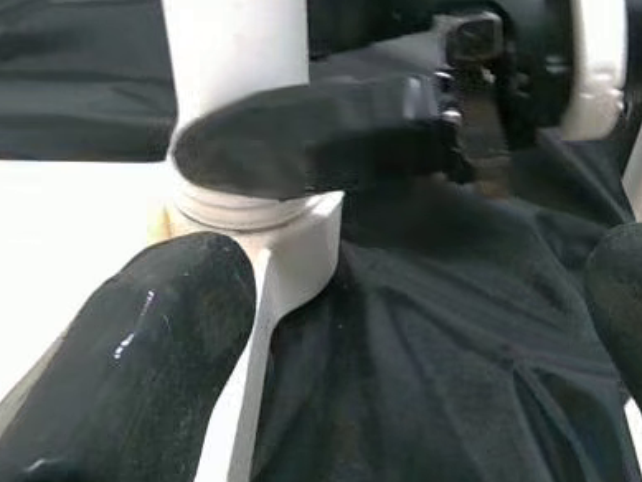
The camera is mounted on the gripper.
Q1. Given point <548, 400> and point <608, 122>, return the one farther from the camera.
A1. point <548, 400>

Q2. Estimate depth: point <261, 113>. No need to be exact. Don't use digits.
A2. sixteen centimetres

Q3. Compared with point <188, 164>, is point <423, 294> closer to the camera?
A3. no

Q4. In this picture, how far from the camera is point <276, 398>? No need to be exact. Don't use digits.
A4. nineteen centimetres

Q5. Please report the distance between the lens and point <415, 392>. No need to be exact. Don't use digits.
A5. nineteen centimetres

Q6. Measure the straight-line distance from point <423, 294> to point <608, 122>. No need to be exact. Don't use digits.
A6. nine centimetres

Q7. How much is the distance from point <415, 392> to point <261, 113>? No need to be exact. Don't use digits.
A7. nine centimetres

Q8. Could you work out the distance between point <548, 400> and point <188, 164>? No need to be exact. Don't use digits.
A8. twelve centimetres

